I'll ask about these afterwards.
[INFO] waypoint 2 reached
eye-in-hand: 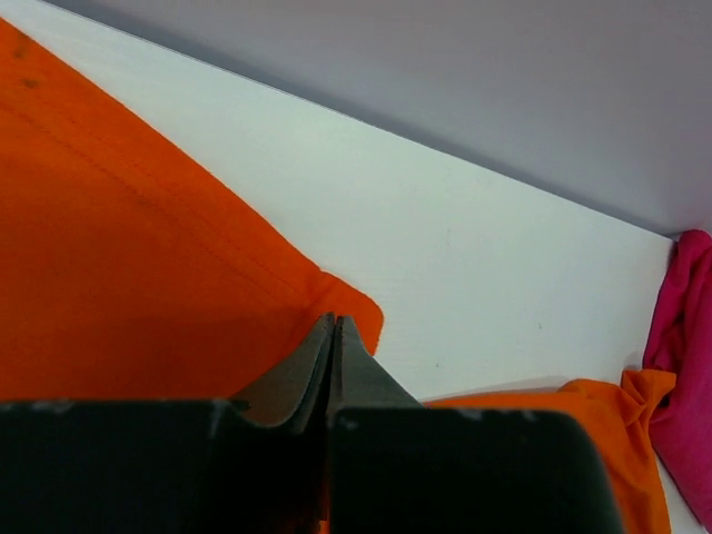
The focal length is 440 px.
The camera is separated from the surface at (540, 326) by 0.282 metres.
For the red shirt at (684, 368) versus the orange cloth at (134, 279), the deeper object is the red shirt.
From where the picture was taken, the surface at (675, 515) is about 0.405 metres away.
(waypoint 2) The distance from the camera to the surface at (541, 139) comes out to 0.226 metres.
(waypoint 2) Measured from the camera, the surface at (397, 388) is 0.085 metres away.
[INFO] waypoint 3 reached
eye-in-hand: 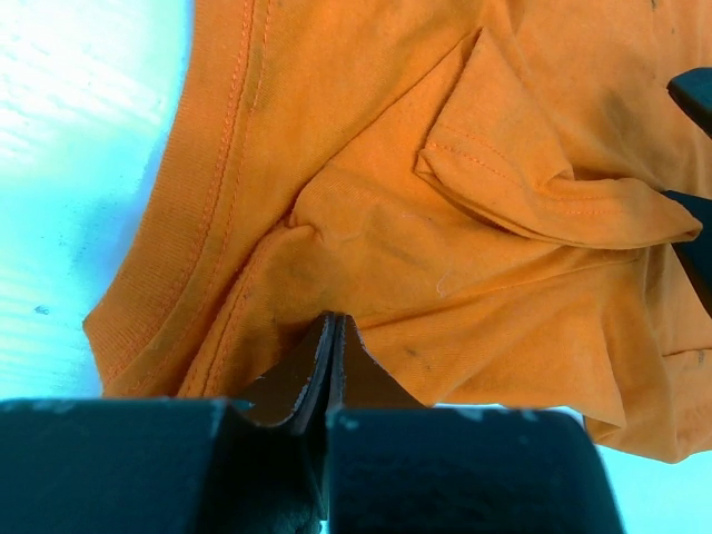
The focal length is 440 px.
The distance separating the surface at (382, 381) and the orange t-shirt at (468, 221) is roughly 0.102 metres.
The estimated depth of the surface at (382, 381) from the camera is 0.087 metres.
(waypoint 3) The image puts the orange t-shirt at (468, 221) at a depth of 0.172 metres.
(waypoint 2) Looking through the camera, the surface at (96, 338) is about 0.130 metres away.
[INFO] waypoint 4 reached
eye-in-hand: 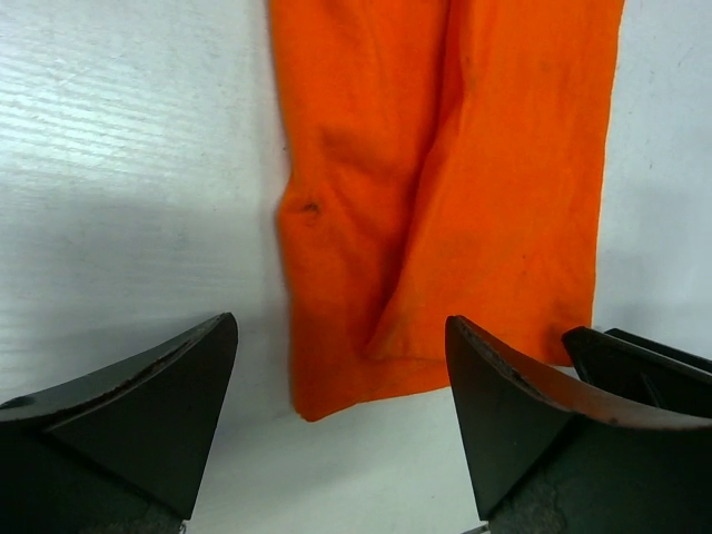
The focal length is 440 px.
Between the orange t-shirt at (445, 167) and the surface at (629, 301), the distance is 0.195 metres.
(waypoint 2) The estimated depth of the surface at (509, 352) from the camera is 0.261 metres.
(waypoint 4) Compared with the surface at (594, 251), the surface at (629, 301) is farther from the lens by 0.042 metres.
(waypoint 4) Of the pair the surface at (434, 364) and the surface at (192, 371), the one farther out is the surface at (434, 364).
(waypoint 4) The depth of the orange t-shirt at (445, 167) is 0.174 metres.
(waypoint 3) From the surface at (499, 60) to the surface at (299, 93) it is 0.084 metres.
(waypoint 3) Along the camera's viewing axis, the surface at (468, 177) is 0.160 metres out.
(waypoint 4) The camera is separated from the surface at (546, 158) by 0.216 metres.
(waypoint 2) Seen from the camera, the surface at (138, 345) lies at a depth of 0.137 metres.
